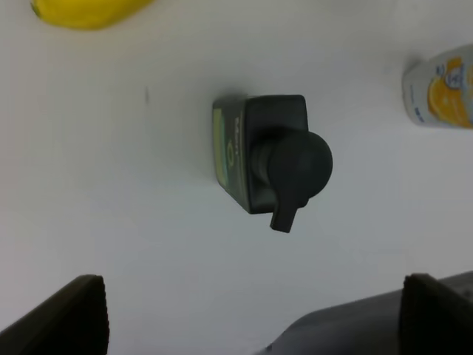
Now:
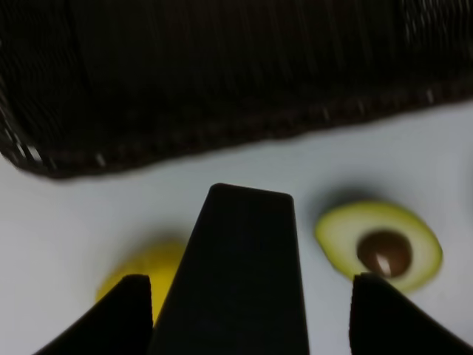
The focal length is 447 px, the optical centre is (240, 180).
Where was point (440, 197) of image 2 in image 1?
out of view
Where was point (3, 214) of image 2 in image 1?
out of view
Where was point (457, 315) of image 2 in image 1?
[439, 38]
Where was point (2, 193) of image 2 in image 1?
out of view
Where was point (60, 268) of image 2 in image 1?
out of view
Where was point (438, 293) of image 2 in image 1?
[419, 13]
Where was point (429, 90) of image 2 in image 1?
out of view
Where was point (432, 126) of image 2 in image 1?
out of view
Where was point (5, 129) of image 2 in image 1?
out of view
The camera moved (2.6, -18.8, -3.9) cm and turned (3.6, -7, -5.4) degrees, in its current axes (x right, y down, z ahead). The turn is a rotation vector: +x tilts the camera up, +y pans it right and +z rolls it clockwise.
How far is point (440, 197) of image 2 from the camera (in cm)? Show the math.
Match in image 1: out of view, so can't triangulate
Depth ≈ 36.8 cm
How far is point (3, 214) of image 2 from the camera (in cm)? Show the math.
Match in image 1: out of view, so can't triangulate
Depth ≈ 33.8 cm
